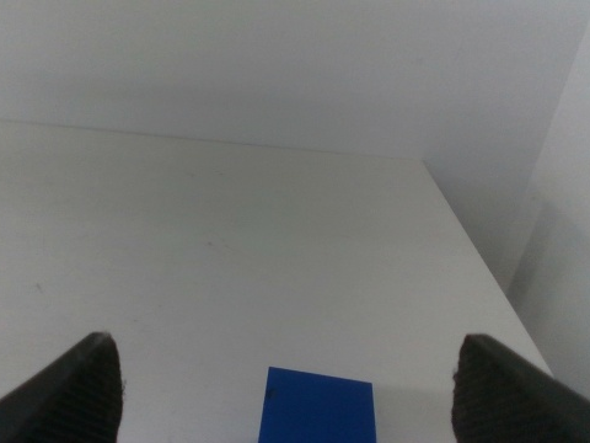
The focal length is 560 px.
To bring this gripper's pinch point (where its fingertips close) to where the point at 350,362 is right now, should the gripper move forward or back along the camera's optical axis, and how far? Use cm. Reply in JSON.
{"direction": "forward", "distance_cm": 23.2}

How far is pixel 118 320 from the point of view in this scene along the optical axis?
1.149 ft

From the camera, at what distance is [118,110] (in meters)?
0.624

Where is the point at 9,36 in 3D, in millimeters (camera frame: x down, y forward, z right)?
(-198, 581, -305)

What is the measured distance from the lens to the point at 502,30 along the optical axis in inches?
23.87

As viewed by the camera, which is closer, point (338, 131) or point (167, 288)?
point (167, 288)

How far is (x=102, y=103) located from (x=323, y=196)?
277mm

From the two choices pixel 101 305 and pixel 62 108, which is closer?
pixel 101 305

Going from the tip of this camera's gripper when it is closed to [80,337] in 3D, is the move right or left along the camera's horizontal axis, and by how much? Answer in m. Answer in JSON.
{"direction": "left", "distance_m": 0.131}

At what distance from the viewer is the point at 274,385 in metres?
0.265

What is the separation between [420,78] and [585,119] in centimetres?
17.2

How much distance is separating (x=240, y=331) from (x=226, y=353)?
0.075ft

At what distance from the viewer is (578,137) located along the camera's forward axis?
606 mm

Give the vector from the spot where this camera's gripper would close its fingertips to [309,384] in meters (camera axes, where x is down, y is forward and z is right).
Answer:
(0.046, 0.146, 0.007)

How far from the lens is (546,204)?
653 millimetres

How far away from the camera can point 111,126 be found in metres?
0.632

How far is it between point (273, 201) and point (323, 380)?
0.919 ft

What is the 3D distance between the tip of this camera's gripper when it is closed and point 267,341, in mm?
242

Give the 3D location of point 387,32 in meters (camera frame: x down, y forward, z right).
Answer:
(-0.200, 0.599, 0.098)

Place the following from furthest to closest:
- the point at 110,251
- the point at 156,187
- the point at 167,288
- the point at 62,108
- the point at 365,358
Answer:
the point at 62,108
the point at 156,187
the point at 110,251
the point at 167,288
the point at 365,358

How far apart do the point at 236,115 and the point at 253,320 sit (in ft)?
1.067

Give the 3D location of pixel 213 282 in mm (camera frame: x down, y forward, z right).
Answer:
(44, 402, -59)

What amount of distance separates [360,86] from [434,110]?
9.1 cm

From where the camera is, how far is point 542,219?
65.6cm

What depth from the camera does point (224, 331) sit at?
0.358 m

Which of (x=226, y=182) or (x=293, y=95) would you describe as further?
(x=293, y=95)

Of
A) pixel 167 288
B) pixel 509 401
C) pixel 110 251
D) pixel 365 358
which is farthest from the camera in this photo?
pixel 110 251
